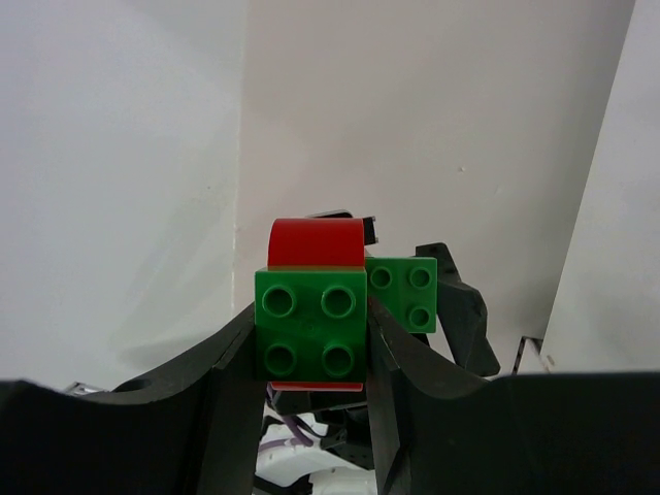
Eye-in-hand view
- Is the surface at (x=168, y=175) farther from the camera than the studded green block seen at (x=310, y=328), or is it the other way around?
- The surface at (x=168, y=175)
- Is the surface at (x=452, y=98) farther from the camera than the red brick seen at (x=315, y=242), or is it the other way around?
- The surface at (x=452, y=98)
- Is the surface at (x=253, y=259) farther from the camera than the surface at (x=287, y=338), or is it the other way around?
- The surface at (x=253, y=259)
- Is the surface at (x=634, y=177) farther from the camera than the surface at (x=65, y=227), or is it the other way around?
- The surface at (x=65, y=227)
